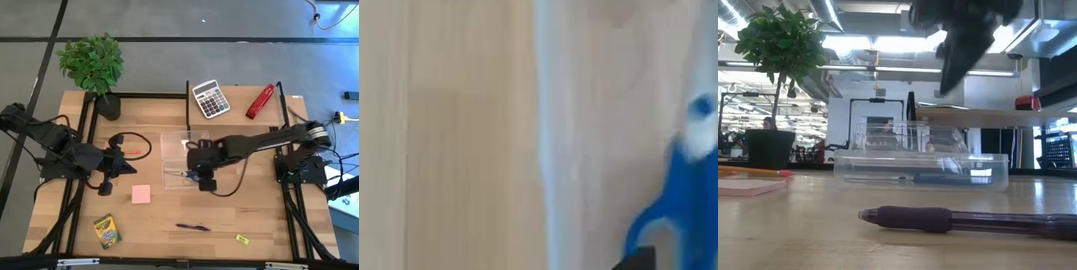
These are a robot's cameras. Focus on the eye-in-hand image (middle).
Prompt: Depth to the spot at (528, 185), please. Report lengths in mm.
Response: ~248 mm

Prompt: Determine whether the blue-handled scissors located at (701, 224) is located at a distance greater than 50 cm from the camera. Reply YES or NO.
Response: NO

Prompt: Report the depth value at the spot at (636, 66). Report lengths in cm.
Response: ~24.5 cm

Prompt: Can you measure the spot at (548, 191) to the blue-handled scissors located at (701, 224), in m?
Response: ~0.074 m

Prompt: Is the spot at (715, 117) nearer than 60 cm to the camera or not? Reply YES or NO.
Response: YES

